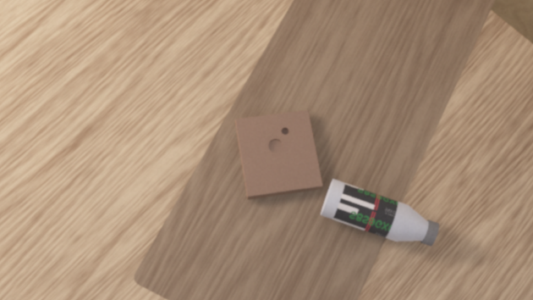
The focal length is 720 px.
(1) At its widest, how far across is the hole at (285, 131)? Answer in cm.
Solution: 1.0
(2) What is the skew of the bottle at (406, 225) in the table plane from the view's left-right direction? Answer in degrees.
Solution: 19
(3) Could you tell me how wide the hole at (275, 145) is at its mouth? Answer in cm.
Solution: 1.9
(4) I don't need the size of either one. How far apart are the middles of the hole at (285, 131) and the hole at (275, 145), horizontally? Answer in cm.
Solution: 2.4
